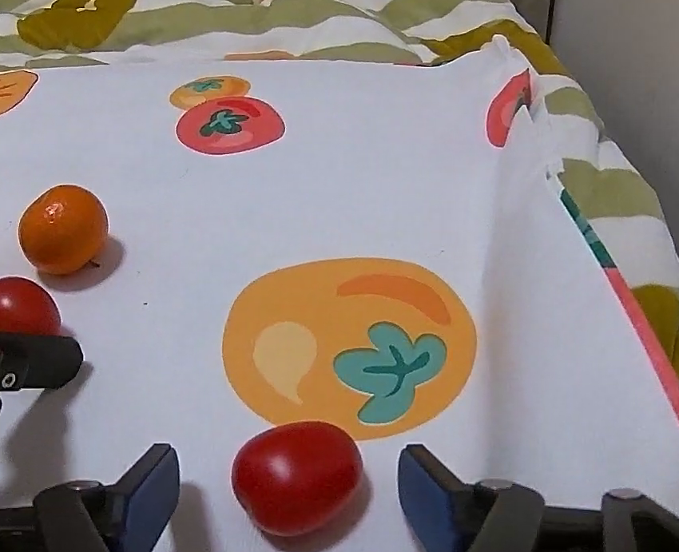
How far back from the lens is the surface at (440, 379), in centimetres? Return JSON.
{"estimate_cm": 19.7}
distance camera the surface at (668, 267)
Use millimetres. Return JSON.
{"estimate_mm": 481}
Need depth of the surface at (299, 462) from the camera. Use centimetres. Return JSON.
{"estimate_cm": 14.7}
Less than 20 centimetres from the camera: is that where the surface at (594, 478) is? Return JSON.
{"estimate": true}
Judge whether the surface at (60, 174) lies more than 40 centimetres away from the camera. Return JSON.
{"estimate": false}
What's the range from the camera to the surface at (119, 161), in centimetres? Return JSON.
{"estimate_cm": 28.6}
